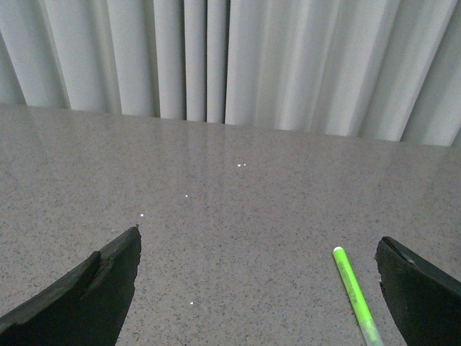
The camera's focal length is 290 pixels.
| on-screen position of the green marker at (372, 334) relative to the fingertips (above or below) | below |
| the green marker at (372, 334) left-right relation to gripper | right |
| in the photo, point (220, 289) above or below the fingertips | below |
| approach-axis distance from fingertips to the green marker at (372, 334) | 3 inches |
